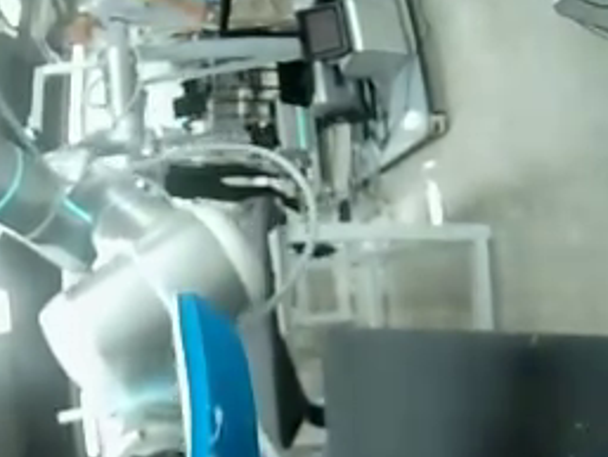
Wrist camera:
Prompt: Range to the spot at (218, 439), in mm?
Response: Roughly 81 mm.

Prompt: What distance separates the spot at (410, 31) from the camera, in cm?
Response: Roughly 181.1 cm.

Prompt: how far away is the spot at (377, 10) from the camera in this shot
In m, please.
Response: Roughly 1.790 m.

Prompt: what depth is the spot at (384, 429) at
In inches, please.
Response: Roughly 19.6 in.

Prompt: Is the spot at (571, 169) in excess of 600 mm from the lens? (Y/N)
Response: Y.

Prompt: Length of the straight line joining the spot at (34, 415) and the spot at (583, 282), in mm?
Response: Roughly 5338 mm.

